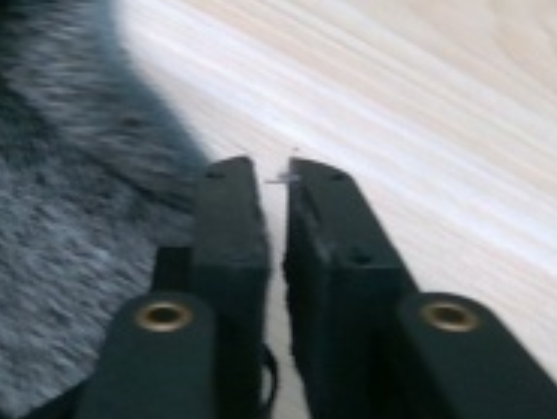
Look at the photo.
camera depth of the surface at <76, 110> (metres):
0.13
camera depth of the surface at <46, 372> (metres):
0.10
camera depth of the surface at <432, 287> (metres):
0.14
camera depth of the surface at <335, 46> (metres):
0.16
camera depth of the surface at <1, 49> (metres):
0.14
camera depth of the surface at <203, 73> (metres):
0.15
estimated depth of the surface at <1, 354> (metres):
0.10
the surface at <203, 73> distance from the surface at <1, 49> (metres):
0.05
